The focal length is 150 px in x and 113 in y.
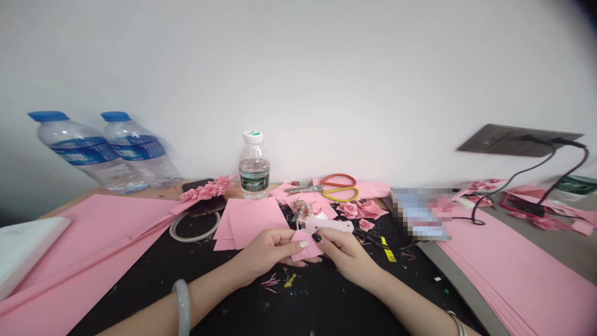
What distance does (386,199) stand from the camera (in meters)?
0.421

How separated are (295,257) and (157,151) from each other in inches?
14.93

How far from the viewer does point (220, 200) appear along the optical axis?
1.159 feet

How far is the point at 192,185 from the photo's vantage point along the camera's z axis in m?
0.384

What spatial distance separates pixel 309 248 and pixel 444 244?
29.7 cm

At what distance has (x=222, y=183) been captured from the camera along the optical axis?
0.347m

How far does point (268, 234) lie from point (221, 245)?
0.351ft

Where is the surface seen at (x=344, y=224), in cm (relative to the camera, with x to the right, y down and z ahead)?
(9.3, 15.2, 30.0)

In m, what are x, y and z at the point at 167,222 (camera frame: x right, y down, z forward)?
(-0.246, 0.137, 0.277)

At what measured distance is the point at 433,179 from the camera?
0.486 m

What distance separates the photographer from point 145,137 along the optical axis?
0.953ft

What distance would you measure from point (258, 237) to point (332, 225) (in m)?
0.148

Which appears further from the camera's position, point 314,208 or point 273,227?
point 314,208

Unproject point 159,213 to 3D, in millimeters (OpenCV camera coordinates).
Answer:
(-266, 114, 281)

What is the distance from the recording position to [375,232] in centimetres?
32.7

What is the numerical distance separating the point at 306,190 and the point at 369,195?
176 millimetres

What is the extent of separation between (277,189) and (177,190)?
25.4cm

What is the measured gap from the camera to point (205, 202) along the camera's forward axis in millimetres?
347

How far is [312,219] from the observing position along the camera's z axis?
307 mm
